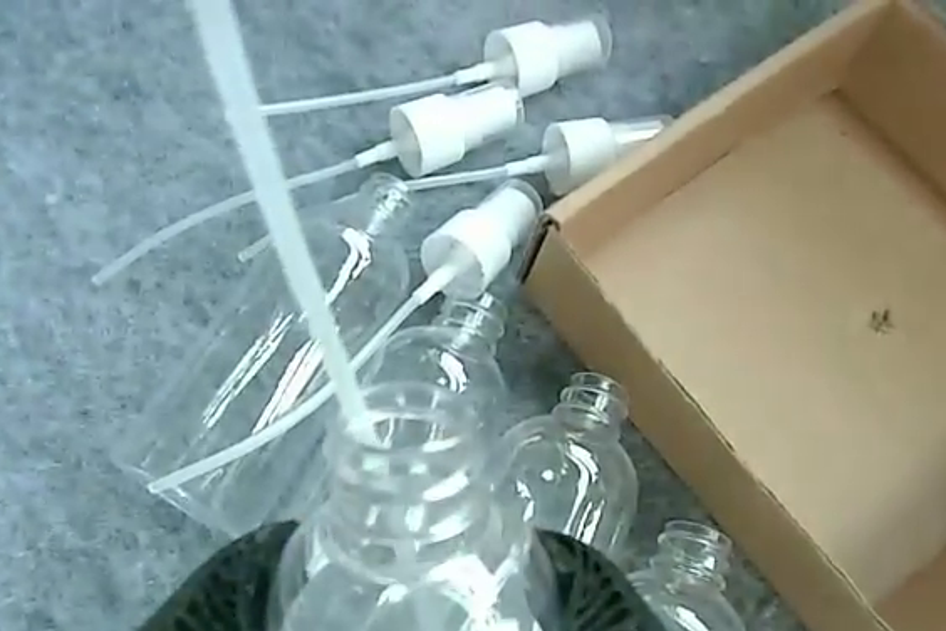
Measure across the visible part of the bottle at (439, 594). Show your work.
True size ≈ 4.1 cm
Edge pixels: (272, 594), (554, 594)
Size in the image = 554 - 272 = 282 px
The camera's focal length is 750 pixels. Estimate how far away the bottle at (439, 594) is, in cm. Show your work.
Depth = focal length × true size / size in the image = 750 × 4.1 / 282 = 10.9 cm
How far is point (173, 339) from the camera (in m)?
0.229
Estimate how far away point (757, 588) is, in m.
0.221
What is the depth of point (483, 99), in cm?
24.8
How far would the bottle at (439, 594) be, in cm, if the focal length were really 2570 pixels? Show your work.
Depth = focal length × true size / size in the image = 2570 × 4.1 / 282 = 37.4 cm
